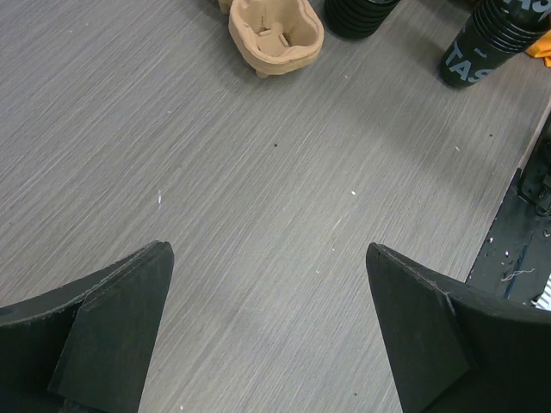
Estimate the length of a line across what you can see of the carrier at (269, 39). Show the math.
Actual size ≈ 11.0 cm
Endpoints: (232, 39), (323, 39)
Apparent size = 323 − 232 = 91 px
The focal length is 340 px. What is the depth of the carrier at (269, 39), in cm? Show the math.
Depth = focal length × actual size ÷ apparent size = 340 × 11.0 ÷ 91 = 41.1 cm
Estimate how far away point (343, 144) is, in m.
0.455
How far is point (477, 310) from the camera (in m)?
0.073
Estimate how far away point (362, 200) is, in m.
0.442
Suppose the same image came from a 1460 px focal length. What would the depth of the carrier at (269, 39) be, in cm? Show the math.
Depth = focal length × actual size ÷ apparent size = 1460 × 11.0 ÷ 91 = 176.5 cm
